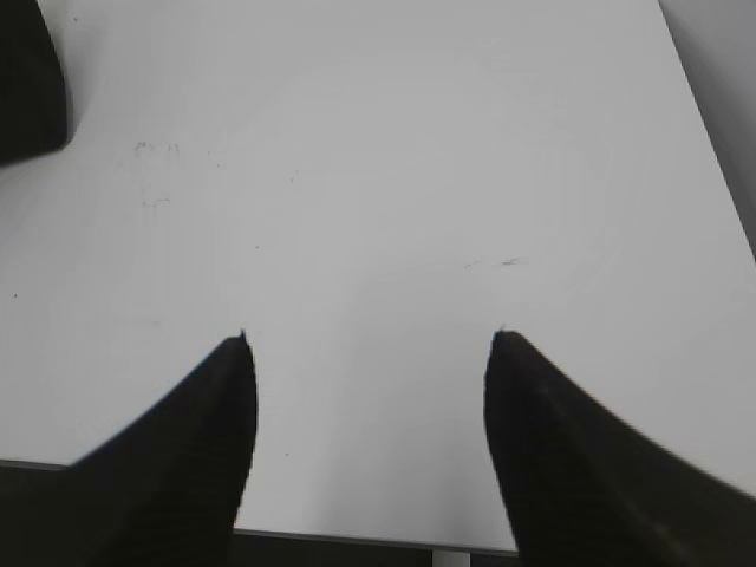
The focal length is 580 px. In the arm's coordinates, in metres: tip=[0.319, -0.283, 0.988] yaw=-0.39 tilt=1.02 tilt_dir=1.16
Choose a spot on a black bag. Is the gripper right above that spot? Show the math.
Black bag: pixel (32, 85)
Where the gripper would land: (356, 544)
Offset right in the image ≈ -0.223 m
Offset up in the image ≈ 0.278 m
Image right, in the arm's axes = (cos(yaw), sin(yaw)) = (cos(-0.39), sin(-0.39)) = (0.925, -0.380)
Image up, in the arm's axes = (-sin(yaw), cos(yaw)) = (0.380, 0.925)
Move = offset right * image right + offset up * image up = -0.223 * (0.925, -0.380) + 0.278 * (0.380, 0.925) = (-0.101, 0.342) m
New position = tip + move = (0.319, -0.283) + (-0.101, 0.342) = (0.218, 0.059) m
Length of the move = sqrt((-0.101)^2 + 0.342^2) = 0.357 m
Lined up (within 0.02 m)? 0.357 >= 0.02, so no
